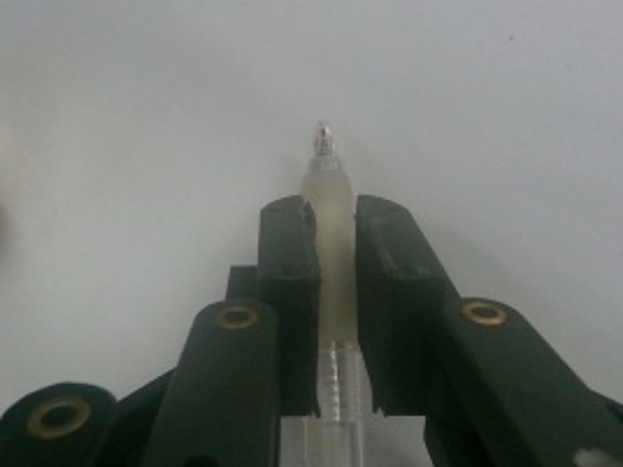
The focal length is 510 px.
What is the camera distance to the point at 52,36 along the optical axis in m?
0.166

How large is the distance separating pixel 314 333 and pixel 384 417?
0.90 inches

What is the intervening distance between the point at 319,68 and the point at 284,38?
0.057 feet

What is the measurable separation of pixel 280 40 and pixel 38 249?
9.4 centimetres

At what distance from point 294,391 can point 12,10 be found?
0.172 meters

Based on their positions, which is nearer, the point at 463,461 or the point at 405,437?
the point at 463,461

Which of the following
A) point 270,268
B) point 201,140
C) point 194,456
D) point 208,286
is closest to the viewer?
point 194,456

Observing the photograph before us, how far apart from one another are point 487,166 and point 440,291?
0.222 ft

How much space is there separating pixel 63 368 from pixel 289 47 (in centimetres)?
11.1

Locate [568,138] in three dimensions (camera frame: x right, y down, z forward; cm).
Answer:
(6.9, -2.5, 13.8)

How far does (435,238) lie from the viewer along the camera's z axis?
0.125 metres

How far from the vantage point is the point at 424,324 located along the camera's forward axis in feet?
0.259

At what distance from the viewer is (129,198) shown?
13.4cm

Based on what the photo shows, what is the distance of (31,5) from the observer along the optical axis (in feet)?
0.571

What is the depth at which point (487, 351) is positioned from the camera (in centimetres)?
6.6

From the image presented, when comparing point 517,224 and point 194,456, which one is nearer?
point 194,456

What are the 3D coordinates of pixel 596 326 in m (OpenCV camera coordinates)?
(0.063, 0.021, 0.113)

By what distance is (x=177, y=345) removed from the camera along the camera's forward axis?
0.115 metres

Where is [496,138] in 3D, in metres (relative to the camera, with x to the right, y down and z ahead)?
(0.050, -0.026, 0.139)

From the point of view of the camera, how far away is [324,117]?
0.474ft

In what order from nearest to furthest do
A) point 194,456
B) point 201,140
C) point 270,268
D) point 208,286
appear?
point 194,456
point 270,268
point 208,286
point 201,140

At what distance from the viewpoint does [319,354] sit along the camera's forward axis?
0.294 feet

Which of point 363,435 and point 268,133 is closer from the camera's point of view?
point 363,435
